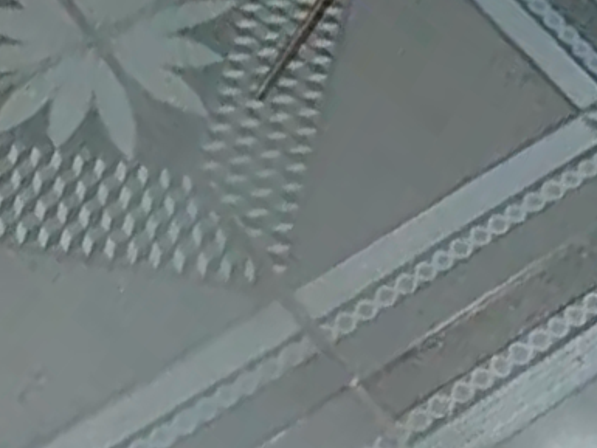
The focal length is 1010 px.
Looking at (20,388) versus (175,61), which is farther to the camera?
(175,61)

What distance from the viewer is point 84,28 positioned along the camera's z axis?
68.7 centimetres

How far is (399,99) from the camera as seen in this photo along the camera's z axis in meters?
0.70

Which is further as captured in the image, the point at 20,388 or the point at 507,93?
the point at 507,93

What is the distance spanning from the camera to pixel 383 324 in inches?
23.30

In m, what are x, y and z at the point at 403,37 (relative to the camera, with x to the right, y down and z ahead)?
(0.071, -0.126, 0.695)

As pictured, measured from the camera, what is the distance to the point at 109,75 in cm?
67.0

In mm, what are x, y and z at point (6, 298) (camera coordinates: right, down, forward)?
(-175, 45, 595)

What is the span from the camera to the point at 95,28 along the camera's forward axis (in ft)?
2.26

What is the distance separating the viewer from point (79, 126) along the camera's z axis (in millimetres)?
651

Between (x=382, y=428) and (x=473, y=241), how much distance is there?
135 millimetres

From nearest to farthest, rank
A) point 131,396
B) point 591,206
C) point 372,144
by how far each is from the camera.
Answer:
point 131,396 → point 591,206 → point 372,144

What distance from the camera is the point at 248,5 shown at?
69.9cm

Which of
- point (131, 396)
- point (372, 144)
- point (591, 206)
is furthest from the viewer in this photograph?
point (372, 144)

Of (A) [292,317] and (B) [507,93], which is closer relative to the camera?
(A) [292,317]

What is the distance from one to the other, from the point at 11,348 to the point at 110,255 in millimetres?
81

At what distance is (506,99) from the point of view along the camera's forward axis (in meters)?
0.69

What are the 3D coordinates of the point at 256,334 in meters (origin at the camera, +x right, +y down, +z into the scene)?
(-0.025, 0.065, 0.587)

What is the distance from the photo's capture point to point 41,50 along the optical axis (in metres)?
0.68

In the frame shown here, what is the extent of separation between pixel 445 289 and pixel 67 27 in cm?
31.1

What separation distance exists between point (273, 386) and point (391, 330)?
0.253ft

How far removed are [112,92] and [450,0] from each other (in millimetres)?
242

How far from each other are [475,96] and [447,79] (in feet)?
0.07
